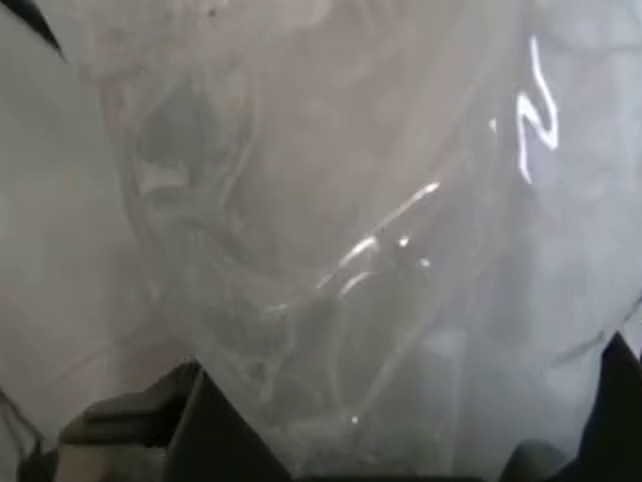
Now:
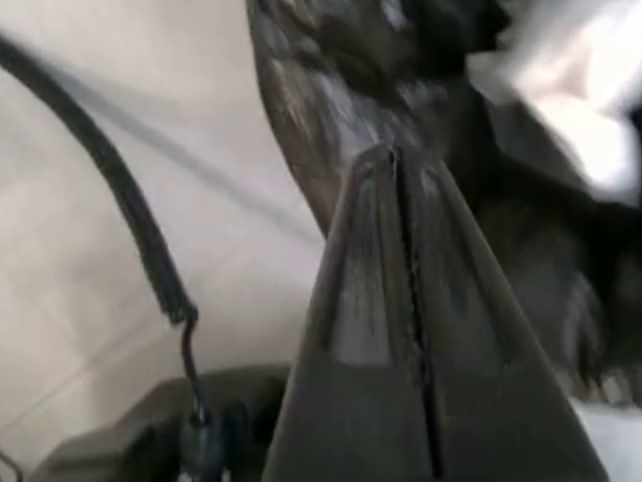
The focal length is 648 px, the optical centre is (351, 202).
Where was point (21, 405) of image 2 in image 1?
[47, 373]
